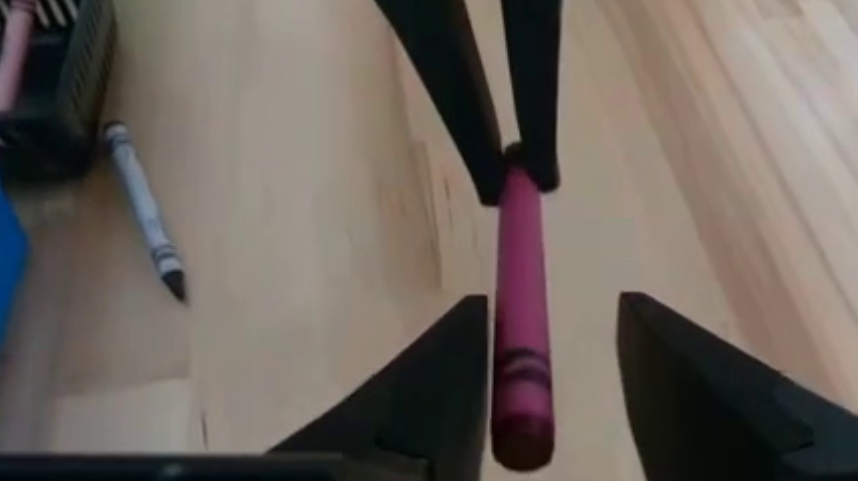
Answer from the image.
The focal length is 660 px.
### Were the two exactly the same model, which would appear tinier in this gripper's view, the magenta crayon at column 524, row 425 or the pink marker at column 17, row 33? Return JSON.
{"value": "the pink marker"}

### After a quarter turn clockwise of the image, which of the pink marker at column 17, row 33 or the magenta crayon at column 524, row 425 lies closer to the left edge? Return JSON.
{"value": "the magenta crayon"}

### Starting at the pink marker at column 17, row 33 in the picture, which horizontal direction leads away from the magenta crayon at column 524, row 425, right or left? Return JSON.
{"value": "left"}

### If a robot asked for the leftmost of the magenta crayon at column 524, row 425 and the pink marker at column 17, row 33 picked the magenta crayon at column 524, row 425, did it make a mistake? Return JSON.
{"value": "yes"}

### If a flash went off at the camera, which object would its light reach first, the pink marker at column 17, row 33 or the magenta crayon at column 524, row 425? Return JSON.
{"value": "the magenta crayon"}

